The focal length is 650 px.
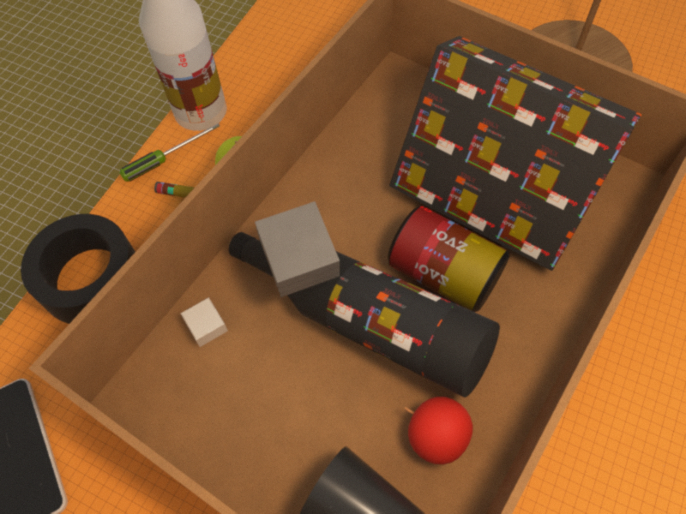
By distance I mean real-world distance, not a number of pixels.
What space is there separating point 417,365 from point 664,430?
26.2 centimetres

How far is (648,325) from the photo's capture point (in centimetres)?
69.4

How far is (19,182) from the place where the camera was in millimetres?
1748

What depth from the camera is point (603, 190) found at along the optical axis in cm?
77.3

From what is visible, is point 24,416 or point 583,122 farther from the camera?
point 24,416

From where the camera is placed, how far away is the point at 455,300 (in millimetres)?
673

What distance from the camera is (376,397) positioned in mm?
661

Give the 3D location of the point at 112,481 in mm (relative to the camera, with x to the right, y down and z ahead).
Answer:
(-224, 218, 631)

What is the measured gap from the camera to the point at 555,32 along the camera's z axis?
0.89 m

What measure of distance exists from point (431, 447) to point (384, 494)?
6.4cm

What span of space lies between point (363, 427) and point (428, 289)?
16.8cm

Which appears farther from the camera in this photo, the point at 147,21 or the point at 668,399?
the point at 147,21

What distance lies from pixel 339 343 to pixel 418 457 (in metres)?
0.14

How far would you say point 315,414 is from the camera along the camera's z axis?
654 millimetres

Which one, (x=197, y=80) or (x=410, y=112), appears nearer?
(x=197, y=80)

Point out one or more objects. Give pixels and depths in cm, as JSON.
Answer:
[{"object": "box", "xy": [508, 149], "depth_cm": 65.9}, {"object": "battery", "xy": [172, 189], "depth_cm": 77.7}, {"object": "block", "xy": [204, 322], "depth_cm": 68.2}]

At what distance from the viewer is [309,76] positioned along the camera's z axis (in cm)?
72.4

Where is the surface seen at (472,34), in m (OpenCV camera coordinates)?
(0.157, -0.269, 0.785)
